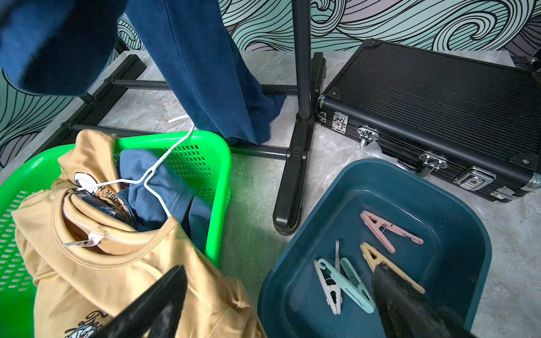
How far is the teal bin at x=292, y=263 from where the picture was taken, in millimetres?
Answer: I'd say 248 millimetres.
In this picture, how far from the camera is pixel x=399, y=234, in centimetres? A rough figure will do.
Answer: It's 27 centimetres away.
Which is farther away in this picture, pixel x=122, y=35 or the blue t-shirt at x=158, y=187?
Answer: The more distant is pixel x=122, y=35.
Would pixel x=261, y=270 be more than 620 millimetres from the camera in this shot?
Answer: Nope
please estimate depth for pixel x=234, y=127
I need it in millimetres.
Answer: Somewhere near 269 millimetres.
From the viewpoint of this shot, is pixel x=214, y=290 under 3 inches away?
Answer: Nope
